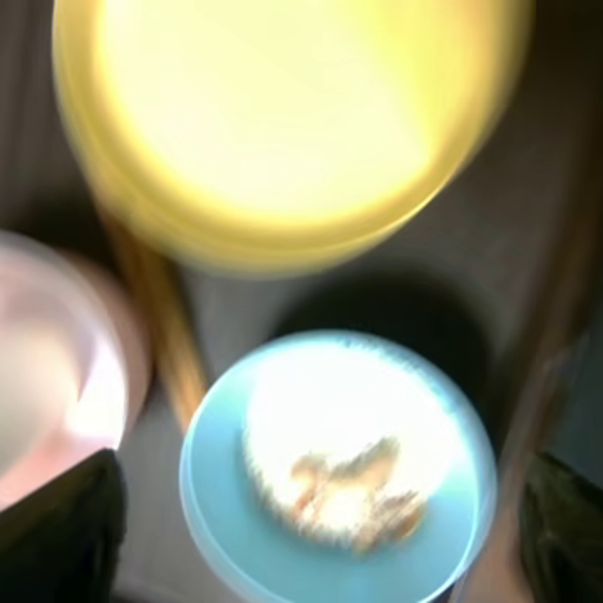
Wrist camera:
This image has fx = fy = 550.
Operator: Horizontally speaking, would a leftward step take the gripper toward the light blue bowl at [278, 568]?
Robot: yes
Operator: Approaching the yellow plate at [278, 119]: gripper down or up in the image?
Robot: up
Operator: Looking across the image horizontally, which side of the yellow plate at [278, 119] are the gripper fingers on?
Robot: right
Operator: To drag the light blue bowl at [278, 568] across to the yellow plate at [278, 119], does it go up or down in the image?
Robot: up
